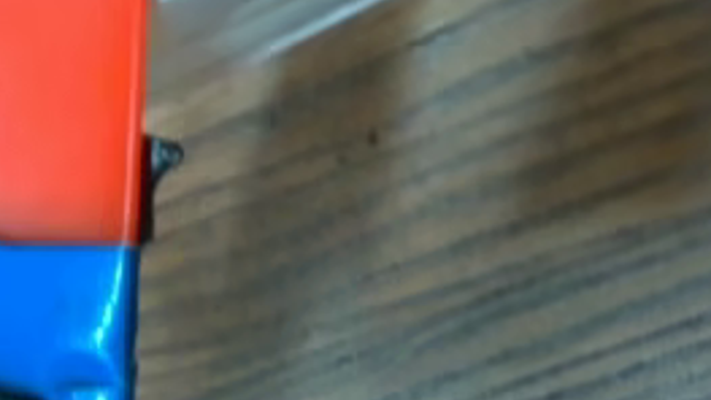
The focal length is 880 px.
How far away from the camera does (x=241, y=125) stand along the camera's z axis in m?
0.143

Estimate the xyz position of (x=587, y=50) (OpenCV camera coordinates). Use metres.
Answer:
(0.034, -0.022, 0.132)

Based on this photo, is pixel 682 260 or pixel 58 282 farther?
pixel 682 260

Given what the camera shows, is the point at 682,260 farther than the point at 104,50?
Yes

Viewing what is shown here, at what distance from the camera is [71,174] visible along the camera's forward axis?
2.37 inches

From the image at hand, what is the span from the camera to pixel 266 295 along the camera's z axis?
15.1cm

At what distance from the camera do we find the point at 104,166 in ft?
0.197

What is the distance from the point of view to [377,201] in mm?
143

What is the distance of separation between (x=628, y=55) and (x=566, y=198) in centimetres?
2.3

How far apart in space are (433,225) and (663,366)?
0.042m

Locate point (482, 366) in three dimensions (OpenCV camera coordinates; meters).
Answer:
(0.021, 0.027, 0.149)

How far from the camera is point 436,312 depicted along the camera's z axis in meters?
0.148

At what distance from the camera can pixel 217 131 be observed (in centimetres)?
14.4

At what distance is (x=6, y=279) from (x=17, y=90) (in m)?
0.014

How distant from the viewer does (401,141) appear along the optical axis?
0.460ft

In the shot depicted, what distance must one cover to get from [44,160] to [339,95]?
83mm

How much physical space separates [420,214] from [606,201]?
0.093 feet

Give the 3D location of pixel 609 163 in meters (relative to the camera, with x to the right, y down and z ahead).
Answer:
(0.038, -0.006, 0.136)

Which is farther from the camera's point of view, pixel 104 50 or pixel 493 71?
pixel 493 71

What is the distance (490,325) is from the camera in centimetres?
14.7

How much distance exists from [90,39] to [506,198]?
9.1 cm
